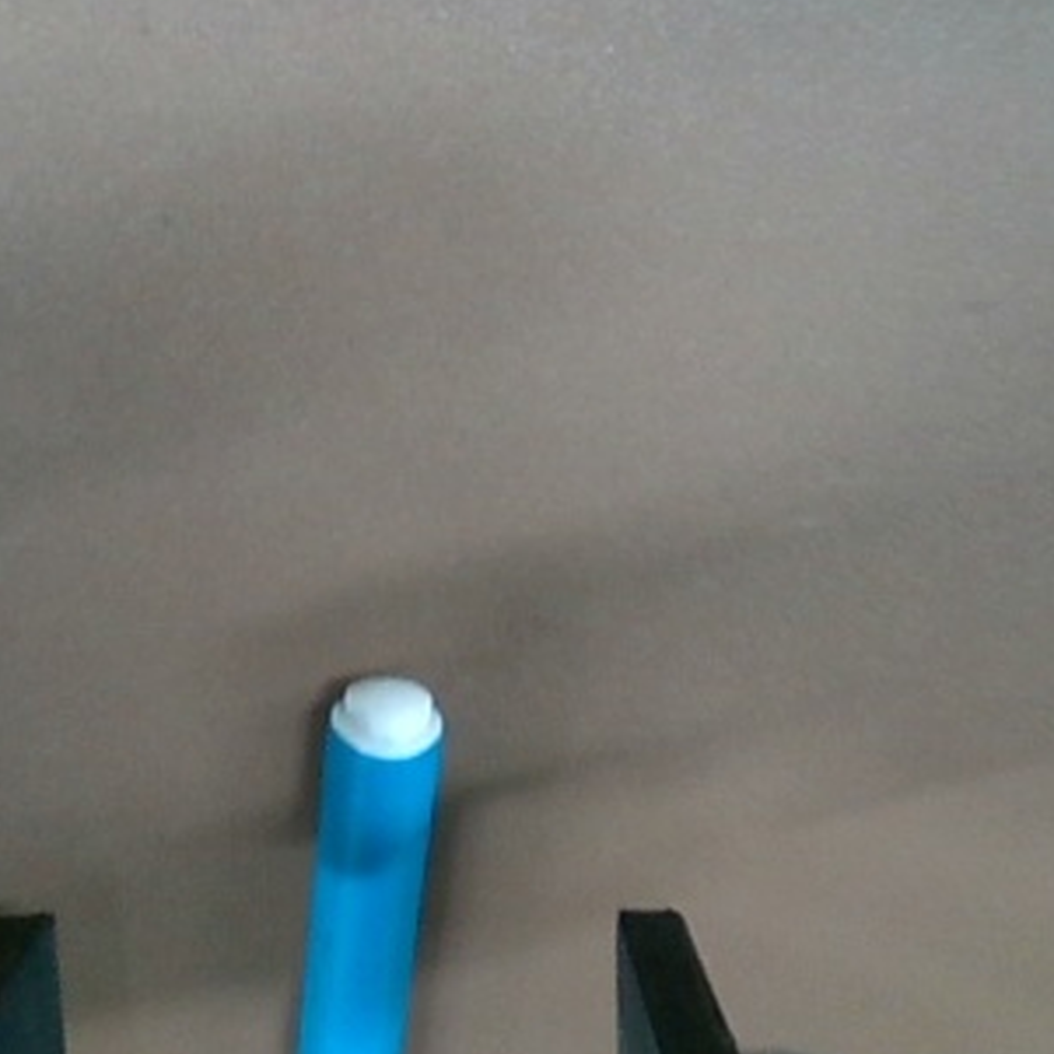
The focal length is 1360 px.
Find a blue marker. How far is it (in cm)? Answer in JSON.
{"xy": [383, 747], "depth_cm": 18.2}
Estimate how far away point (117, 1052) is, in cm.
21.1
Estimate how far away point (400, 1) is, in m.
0.163
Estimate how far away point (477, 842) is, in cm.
20.1
